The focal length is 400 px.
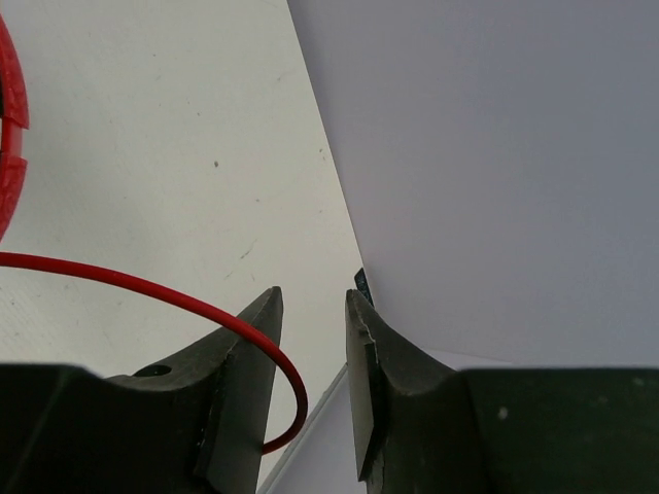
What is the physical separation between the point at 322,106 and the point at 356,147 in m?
0.079

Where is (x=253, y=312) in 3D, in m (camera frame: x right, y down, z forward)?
(-0.022, 0.017, 0.117)

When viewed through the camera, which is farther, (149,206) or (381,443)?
(149,206)

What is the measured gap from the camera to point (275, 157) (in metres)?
0.530

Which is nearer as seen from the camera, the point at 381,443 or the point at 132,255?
the point at 381,443

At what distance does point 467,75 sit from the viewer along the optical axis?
47.8 centimetres

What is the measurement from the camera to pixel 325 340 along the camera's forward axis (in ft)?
2.069

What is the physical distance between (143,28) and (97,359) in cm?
31.1

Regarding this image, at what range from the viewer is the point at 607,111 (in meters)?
0.425

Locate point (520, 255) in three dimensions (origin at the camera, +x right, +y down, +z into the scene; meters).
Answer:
(0.267, 0.004, 0.563)

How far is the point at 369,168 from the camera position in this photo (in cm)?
61.7

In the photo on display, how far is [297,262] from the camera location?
570 millimetres

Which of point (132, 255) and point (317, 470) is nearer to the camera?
point (132, 255)

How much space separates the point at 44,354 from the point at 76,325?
0.101 ft

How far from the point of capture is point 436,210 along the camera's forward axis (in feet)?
1.951

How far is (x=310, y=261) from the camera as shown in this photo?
0.594m

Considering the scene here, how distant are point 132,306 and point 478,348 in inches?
21.69
